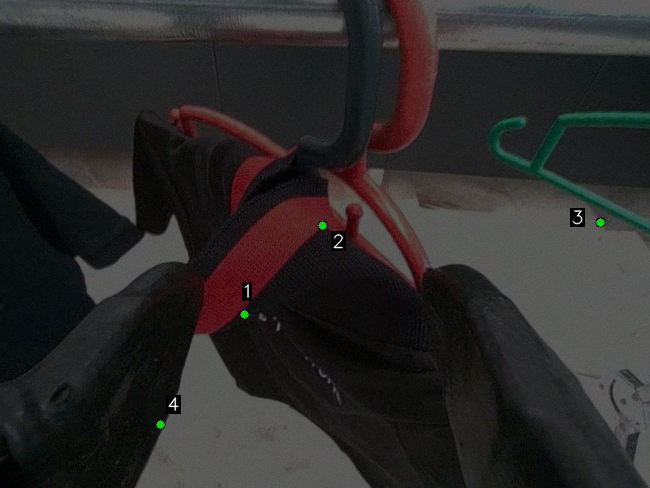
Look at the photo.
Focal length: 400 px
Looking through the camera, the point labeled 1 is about 10.8 cm away.
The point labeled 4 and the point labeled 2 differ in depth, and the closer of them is the point labeled 4.
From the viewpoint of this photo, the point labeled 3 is 124.0 cm away.
